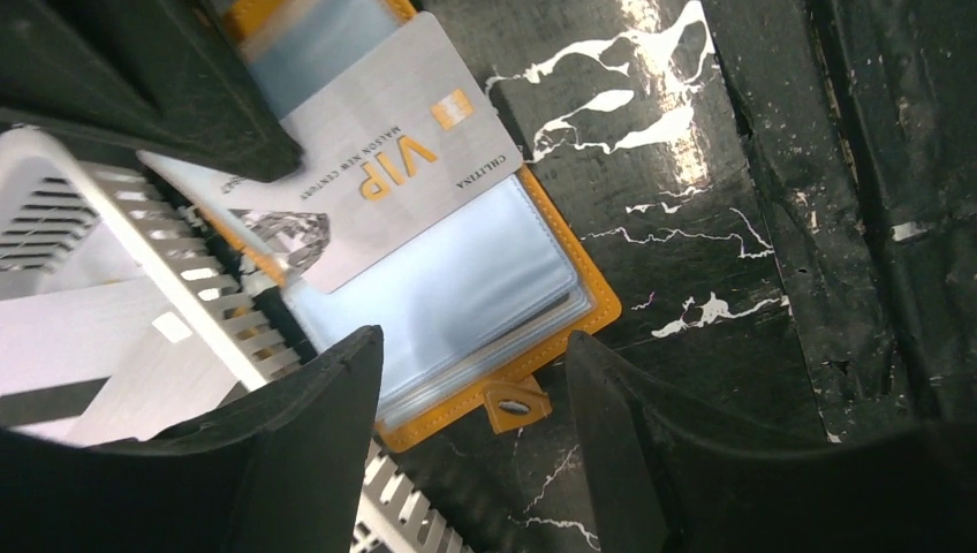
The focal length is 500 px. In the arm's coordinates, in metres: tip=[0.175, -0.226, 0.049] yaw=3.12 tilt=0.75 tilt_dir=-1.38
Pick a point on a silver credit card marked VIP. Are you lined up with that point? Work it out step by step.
Silver credit card marked VIP: at (380, 173)
Where the gripper would land if lowered straight down: (485, 322)
Offset right in the picture ≈ -0.031 m
Offset up in the picture ≈ 0.049 m
Picture right, in the arm's axes = (cos(yaw), sin(yaw)) = (cos(3.12), sin(3.12)) = (-1.000, 0.022)
Picture up, in the arm's axes = (-sin(yaw), cos(yaw)) = (-0.022, -1.000)
Move = offset right · picture right + offset up · picture up = -0.031 · (-1.000, 0.022) + 0.049 · (-0.022, -1.000) = (0.030, -0.050) m
Target = tip + move = (0.175, -0.226) + (0.030, -0.050) = (0.205, -0.276) m
Length of the move = √(0.030² + (-0.050)²) = 0.058 m
Lined up (within 0.02 m)? 0.058 ≥ 0.02, so no
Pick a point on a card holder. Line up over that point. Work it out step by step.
Card holder: at (484, 277)
Where the gripper would land if lowered straight down: (485, 322)
Offset right in the picture ≈ 0.000 m
Offset up in the picture ≈ 0.016 m
Picture right, in the arm's axes = (cos(yaw), sin(yaw)) = (cos(3.12), sin(3.12)) = (-1.000, 0.022)
Picture up, in the arm's axes = (-sin(yaw), cos(yaw)) = (-0.022, -1.000)
Move = offset right · picture right + offset up · picture up = 0.000 · (-1.000, 0.022) + 0.016 · (-0.022, -1.000) = (0.000, -0.016) m
Target = tip + move = (0.175, -0.226) + (0.000, -0.016) = (0.175, -0.242) m
Length of the move = √(0.000² + (-0.016)²) = 0.016 m
Already lined up (within 0.02 m)? 0.016 < 0.02, so yes
